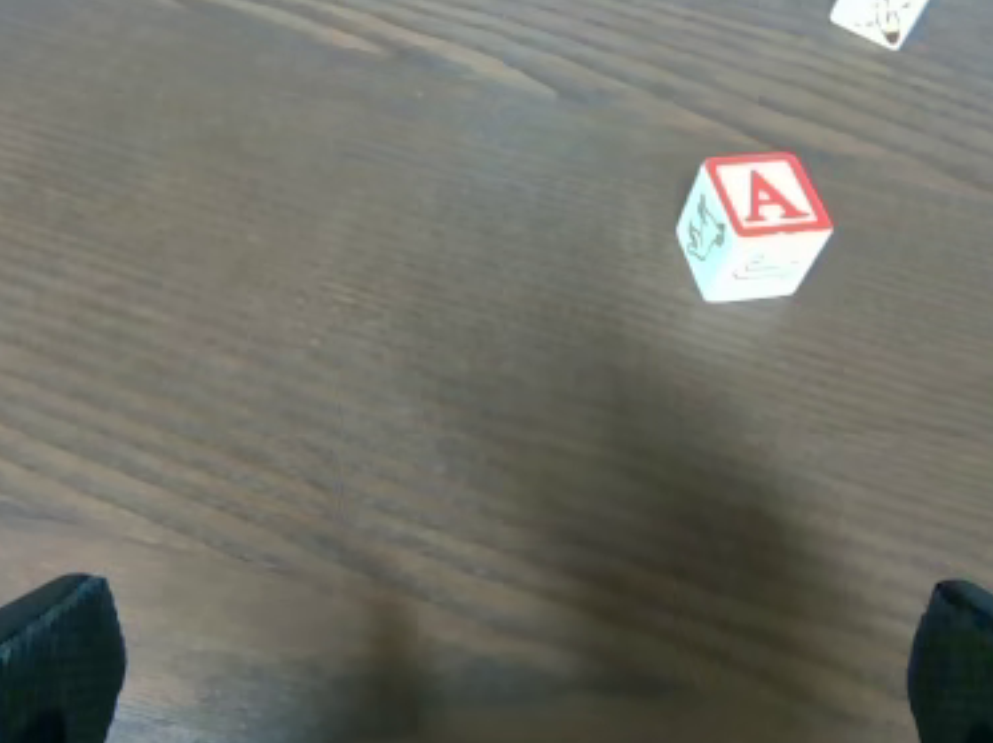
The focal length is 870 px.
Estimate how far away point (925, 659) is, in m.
0.093
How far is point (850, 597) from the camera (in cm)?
20.8
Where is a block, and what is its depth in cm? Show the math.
Position in the image: (754, 233)
Edges: (677, 234), (828, 218)
Size in the image = sqrt((828 - 677)^2 + (234 - 218)^2) = 152 px
Physical size: about 4.3 cm
Distance = focal length * physical size / size in the image = 870 * 4.3 / 152 = 24.6 cm
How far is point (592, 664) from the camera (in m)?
0.192
